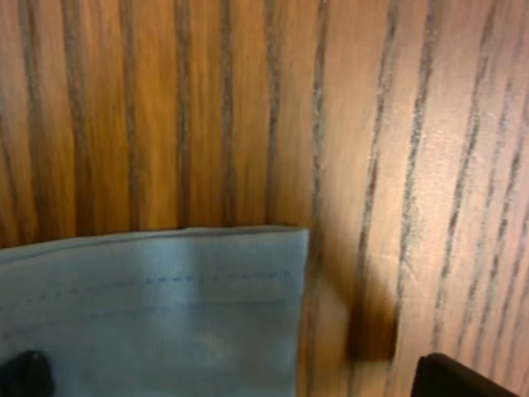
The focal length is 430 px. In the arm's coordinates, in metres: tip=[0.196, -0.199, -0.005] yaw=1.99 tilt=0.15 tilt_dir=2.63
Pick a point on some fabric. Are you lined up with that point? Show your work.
Fabric: at (157, 313)
Where the gripper would land: (227, 359)
Error right in the picture ~ -0.015 m
Error up in the picture ~ 0.013 m
Picture right, in the arm's axes = (cos(yaw), sin(yaw)) = (cos(1.99), sin(1.99)) = (-0.407, 0.913)
Picture up, in the arm's axes = (-sin(yaw), cos(yaw)) = (-0.913, -0.407)
Move = error right * picture right + error up * picture up = -0.015 * (-0.407, 0.913) + 0.013 * (-0.913, -0.407) = (-0.006, -0.019) m
Target = tip + move = (0.196, -0.199) + (-0.006, -0.019) = (0.190, -0.218) m
Distance to move = sqrt((-0.006)**2 + (-0.019)**2) = 0.01992 m
Lined up (within 0.02 m)? 0.01992 < 0.02, so yes
